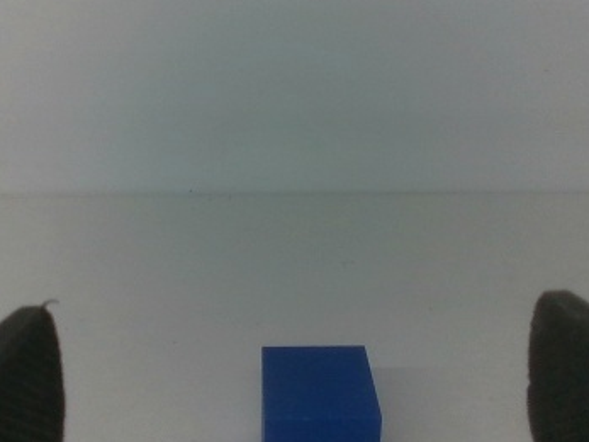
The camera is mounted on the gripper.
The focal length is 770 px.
Query: Before grasping the blue cube, does the gripper need to go left? Format: JSON
Result: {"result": false}
Query: Would the gripper still be short of the blue cube after advancing 70 mm in the direction it points? Format: JSON
Result: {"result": true}
Query: Am I supposed to move up or down in my camera frame to point at the blue cube? Format: JSON
Result: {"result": "down"}
